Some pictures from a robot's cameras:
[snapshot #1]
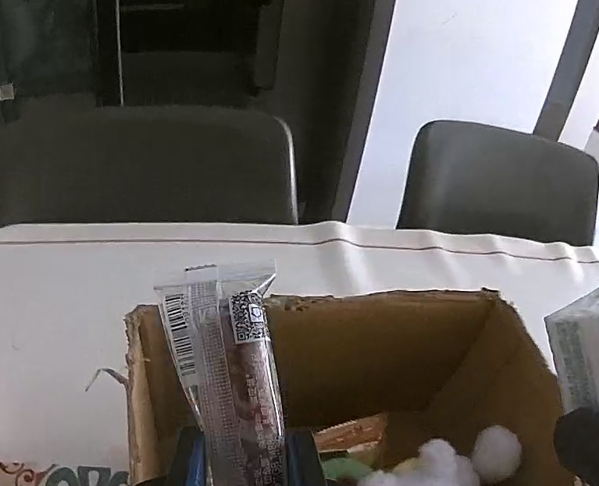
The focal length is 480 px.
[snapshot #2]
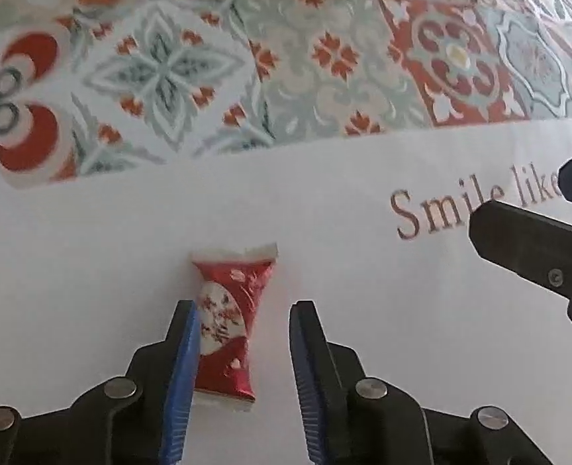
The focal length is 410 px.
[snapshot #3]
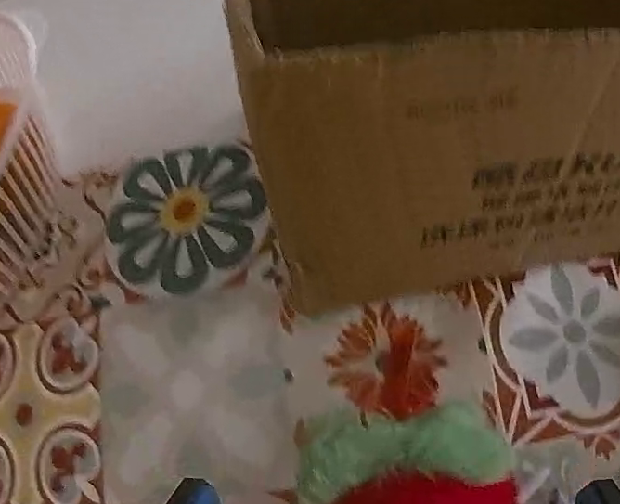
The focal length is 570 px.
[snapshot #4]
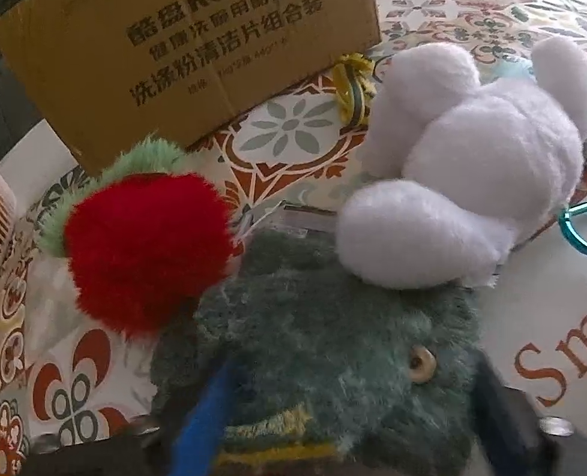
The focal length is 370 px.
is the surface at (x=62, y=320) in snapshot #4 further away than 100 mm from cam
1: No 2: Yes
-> 2
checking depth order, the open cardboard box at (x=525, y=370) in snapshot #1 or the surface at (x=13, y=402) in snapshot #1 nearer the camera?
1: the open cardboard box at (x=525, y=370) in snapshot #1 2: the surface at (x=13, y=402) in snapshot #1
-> 1
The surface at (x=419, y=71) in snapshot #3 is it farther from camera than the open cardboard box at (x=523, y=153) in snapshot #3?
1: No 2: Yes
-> 1
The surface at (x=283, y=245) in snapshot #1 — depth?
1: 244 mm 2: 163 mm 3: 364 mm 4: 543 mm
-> 4
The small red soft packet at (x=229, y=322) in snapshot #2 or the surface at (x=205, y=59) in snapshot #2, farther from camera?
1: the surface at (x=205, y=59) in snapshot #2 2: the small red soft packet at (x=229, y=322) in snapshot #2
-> 1
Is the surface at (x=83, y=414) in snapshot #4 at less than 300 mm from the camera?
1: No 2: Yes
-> 2
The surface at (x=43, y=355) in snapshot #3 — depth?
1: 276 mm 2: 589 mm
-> 1
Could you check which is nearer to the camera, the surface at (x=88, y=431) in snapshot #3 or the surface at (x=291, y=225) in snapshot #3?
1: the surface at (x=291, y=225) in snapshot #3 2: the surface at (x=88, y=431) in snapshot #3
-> 1
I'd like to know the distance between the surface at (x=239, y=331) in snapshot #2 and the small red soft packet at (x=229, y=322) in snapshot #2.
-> 5 mm
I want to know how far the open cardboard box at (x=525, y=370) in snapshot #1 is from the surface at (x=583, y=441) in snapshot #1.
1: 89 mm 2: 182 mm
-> 2
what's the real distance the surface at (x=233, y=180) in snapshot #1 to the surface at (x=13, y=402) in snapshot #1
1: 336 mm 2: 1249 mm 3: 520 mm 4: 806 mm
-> 1
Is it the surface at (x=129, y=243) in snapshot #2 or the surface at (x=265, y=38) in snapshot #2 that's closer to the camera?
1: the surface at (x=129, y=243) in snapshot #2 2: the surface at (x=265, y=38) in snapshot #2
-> 1
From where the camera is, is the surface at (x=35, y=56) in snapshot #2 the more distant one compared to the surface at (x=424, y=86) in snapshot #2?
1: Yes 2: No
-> 2
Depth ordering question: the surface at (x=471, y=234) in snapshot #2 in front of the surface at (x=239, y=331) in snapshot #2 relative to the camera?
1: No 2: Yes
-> 2
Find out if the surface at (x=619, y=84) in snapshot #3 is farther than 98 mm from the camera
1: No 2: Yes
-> 2
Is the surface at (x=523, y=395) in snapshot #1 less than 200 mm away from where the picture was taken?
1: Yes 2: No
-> 2
